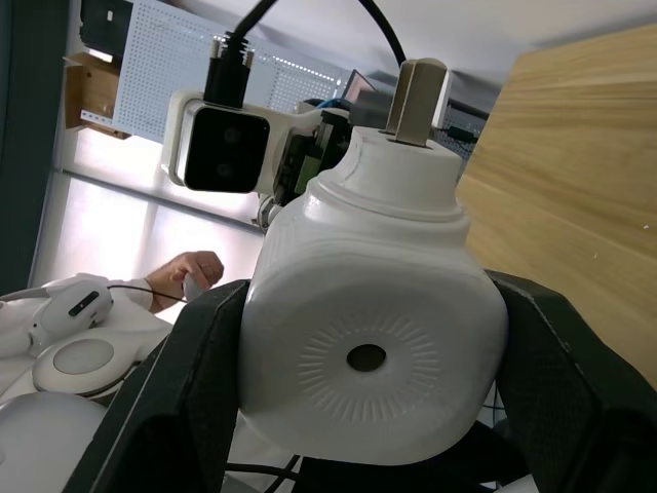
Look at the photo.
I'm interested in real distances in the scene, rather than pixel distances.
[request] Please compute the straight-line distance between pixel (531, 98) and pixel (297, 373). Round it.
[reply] Approx. 22 in
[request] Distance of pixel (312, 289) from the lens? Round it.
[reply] Approx. 3 in
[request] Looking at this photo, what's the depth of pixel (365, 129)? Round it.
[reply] Approx. 4 in
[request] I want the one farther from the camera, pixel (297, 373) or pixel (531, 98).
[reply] Pixel (531, 98)
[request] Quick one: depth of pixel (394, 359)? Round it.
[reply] Approx. 3 in
